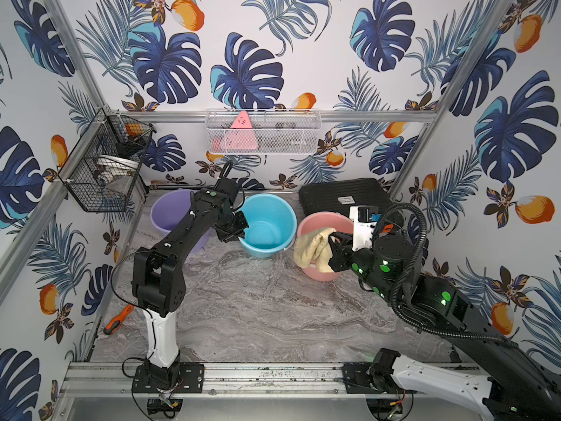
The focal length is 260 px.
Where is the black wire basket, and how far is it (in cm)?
(99, 174), 85.5 cm
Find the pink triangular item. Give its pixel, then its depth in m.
(240, 138), 0.890 m
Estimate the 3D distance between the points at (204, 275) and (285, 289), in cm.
30.2
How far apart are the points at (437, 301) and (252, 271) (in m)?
0.642
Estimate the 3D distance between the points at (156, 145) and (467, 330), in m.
1.106
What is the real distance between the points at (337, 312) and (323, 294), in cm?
7.4
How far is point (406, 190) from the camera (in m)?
1.177
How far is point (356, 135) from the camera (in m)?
1.035
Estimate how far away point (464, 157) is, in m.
0.839
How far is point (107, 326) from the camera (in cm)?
82.9
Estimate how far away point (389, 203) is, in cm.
110.8
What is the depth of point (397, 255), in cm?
42.0
